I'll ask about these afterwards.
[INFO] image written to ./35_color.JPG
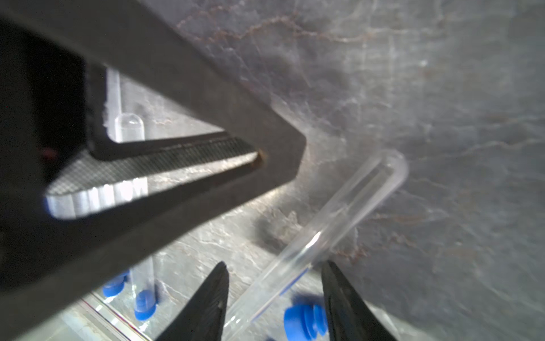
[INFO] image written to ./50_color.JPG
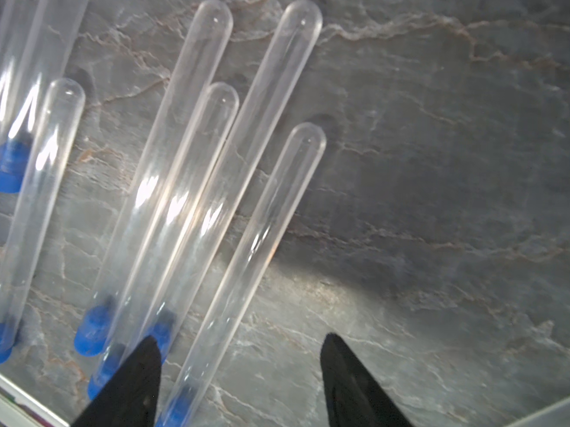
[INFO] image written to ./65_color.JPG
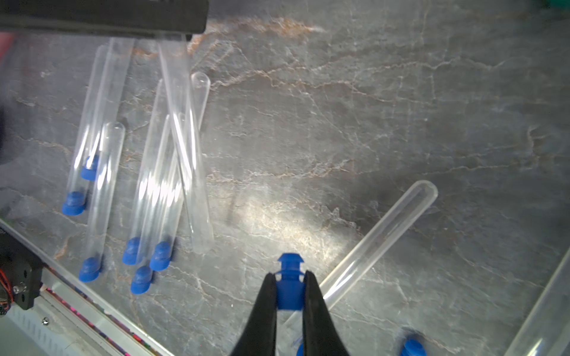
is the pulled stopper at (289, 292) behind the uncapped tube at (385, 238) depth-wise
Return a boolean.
False

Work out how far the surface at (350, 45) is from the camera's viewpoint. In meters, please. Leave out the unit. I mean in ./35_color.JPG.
0.070

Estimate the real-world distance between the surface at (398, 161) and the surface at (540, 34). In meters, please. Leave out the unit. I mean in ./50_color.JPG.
0.052

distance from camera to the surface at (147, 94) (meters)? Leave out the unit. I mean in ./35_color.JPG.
0.111

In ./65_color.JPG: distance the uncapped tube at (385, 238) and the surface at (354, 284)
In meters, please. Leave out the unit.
0.039

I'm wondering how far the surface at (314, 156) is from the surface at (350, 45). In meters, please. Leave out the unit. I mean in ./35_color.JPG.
0.041

